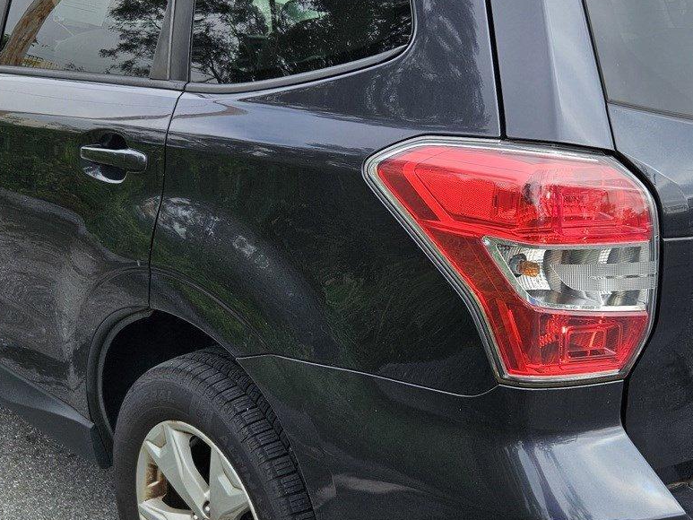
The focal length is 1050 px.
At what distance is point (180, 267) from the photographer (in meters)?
2.15

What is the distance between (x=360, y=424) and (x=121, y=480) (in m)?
0.91

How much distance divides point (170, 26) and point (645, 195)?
3.89 feet

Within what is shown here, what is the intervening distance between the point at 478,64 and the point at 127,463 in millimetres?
1304

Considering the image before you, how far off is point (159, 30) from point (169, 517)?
3.56 feet

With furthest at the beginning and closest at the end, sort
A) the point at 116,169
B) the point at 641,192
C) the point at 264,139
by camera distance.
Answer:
the point at 116,169 → the point at 264,139 → the point at 641,192

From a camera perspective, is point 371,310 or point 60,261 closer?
point 371,310

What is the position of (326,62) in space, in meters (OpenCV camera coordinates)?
(-0.04, -0.37, 1.94)

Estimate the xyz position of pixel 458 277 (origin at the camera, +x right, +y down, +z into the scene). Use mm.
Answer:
(177, 28, 1644)

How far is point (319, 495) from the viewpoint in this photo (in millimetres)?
1921

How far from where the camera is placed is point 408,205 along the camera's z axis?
1694 millimetres

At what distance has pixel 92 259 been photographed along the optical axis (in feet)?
7.99

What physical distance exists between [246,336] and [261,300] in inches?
3.5

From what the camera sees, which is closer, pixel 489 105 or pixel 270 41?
pixel 489 105

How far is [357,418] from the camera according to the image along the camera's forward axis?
5.93 feet

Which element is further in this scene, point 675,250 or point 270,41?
point 270,41

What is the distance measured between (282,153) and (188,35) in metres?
0.52

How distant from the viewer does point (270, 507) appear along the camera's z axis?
200 centimetres

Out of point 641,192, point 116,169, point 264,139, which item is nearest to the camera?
point 641,192

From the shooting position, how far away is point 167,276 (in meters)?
2.19

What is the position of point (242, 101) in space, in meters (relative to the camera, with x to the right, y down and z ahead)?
(-0.20, -0.31, 2.07)

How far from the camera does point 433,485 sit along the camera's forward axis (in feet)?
5.62

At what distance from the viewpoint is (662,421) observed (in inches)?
66.6
